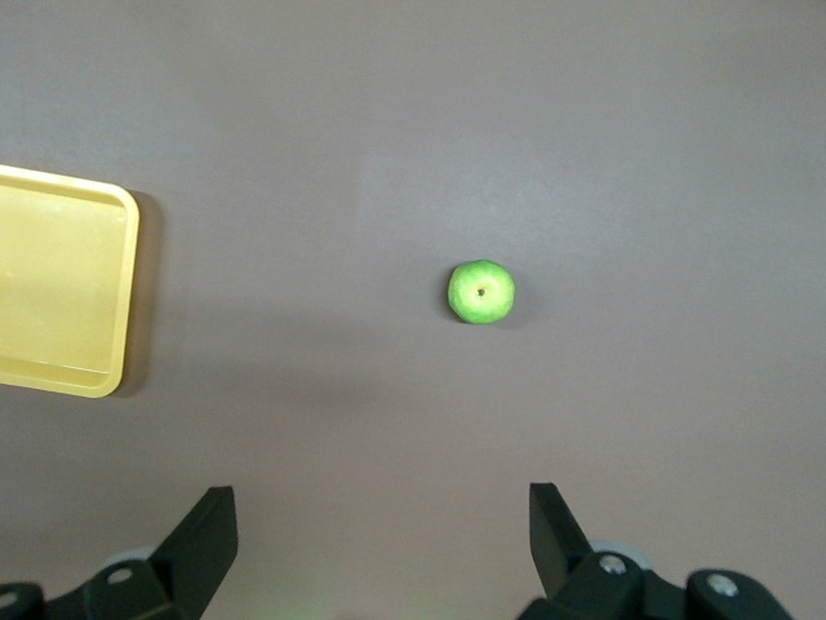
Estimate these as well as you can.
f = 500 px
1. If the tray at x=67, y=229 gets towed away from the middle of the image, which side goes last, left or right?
Right
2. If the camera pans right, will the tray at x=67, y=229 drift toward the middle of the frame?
No
